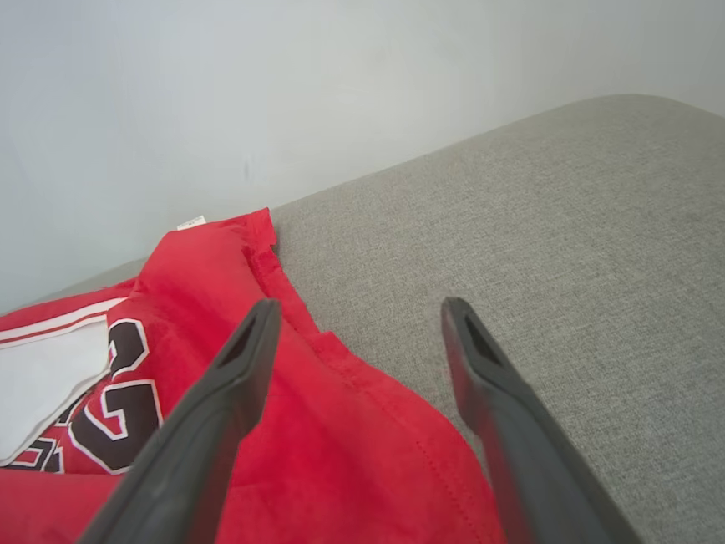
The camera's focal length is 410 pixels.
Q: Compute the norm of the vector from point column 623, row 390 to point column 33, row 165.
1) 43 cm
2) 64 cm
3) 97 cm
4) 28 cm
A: 2
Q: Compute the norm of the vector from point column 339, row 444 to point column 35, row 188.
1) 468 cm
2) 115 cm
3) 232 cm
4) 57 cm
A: 4
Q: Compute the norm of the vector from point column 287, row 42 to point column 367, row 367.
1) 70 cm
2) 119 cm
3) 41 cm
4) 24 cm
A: 3
